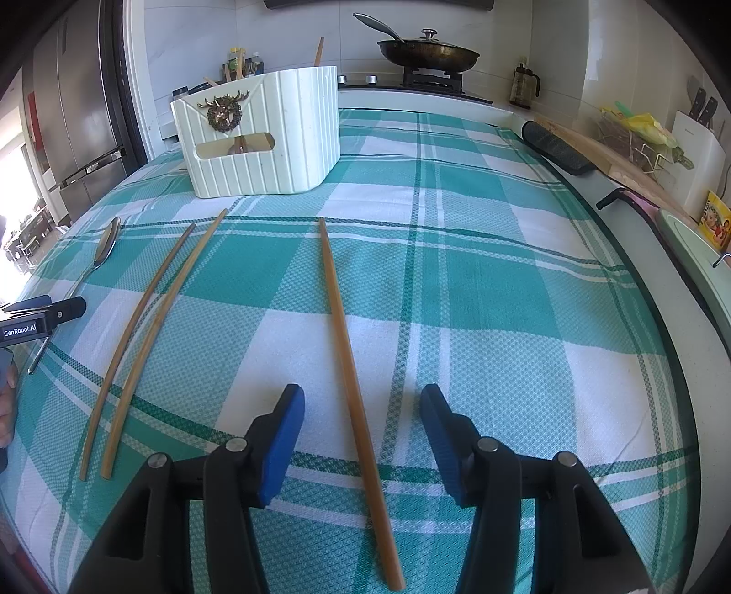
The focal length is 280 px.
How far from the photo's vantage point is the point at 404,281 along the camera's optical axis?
0.563 ft

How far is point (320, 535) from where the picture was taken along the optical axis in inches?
3.33

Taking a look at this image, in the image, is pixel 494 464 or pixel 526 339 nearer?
pixel 494 464

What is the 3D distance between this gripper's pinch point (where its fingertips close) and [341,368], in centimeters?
1.6

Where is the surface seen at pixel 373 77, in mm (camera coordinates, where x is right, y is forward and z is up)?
(35, 568, 658)

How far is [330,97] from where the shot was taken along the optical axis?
22.3 cm

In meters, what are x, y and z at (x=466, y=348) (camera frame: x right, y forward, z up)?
(0.055, 0.140, -0.017)

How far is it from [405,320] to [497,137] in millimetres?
531

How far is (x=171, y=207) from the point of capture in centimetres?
26.1

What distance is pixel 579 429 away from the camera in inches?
4.07

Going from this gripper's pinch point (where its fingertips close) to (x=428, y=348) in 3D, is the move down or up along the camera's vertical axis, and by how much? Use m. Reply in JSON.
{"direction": "up", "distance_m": 0.020}

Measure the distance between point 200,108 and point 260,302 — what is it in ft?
0.686

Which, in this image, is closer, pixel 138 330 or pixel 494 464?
pixel 494 464

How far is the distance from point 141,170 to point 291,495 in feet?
2.299

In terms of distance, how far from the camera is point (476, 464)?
0.069m

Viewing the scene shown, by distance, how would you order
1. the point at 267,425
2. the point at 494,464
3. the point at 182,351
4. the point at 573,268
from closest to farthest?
the point at 494,464 → the point at 267,425 → the point at 182,351 → the point at 573,268

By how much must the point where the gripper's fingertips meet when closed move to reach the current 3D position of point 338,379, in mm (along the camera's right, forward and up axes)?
(-12, 1, 7)

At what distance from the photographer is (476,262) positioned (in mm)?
183

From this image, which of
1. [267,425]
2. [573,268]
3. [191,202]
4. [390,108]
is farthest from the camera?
[390,108]

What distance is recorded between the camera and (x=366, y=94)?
509mm

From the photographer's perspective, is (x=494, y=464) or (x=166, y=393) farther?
(x=166, y=393)

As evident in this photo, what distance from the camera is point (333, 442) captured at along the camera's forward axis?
11.1cm

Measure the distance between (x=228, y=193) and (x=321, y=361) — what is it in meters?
0.229

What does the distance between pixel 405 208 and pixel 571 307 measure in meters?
0.157

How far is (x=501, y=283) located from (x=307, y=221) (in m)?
0.154

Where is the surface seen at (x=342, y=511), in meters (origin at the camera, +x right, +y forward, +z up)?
(-0.007, 0.092, -0.078)

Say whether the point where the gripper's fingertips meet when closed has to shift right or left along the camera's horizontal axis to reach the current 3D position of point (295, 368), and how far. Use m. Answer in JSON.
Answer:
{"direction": "left", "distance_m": 0.033}
